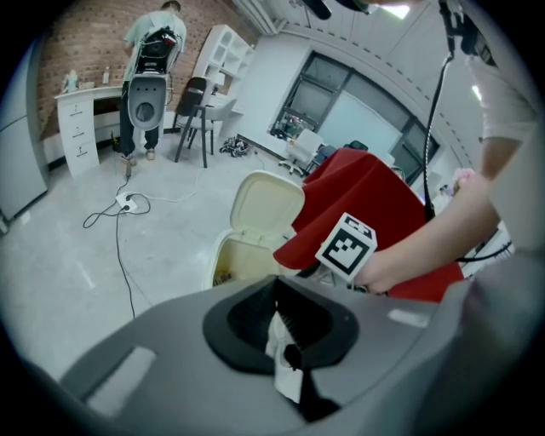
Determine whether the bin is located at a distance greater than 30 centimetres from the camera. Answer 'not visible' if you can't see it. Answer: Yes.
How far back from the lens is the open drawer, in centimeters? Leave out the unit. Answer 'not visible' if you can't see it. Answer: not visible
